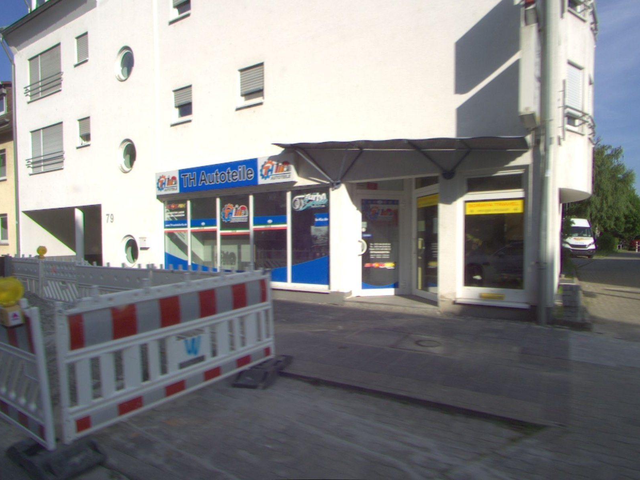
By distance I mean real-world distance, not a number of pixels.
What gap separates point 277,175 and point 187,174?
302cm

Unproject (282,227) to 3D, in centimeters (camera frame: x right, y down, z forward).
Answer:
(-88, -29, 922)

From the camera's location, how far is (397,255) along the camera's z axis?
952cm

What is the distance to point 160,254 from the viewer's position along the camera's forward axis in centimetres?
1144

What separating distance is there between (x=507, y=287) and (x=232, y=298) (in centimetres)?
494

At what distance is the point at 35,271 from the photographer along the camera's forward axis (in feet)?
27.4

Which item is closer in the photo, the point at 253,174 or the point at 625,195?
the point at 253,174

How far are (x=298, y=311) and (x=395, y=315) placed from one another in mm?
1840

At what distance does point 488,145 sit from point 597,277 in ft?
35.4

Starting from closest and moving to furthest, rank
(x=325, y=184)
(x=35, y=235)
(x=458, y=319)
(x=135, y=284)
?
(x=135, y=284)
(x=458, y=319)
(x=325, y=184)
(x=35, y=235)

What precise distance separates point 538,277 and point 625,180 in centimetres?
4260

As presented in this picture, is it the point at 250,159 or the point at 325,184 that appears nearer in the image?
the point at 325,184

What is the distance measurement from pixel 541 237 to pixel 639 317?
9.58 ft

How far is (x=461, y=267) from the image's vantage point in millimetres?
7094

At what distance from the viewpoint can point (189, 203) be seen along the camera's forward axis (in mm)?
10862

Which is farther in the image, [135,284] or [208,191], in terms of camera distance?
[208,191]

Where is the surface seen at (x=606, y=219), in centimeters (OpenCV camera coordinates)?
(2816, -194, 3878)

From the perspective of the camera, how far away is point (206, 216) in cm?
1298

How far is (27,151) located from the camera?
15.7 metres

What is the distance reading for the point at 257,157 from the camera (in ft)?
31.1

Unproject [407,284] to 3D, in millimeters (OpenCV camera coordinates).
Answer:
(1966, 971, 8857)

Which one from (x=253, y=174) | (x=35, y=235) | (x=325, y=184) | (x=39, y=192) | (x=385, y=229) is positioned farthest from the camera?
(x=35, y=235)

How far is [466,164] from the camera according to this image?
22.8 ft
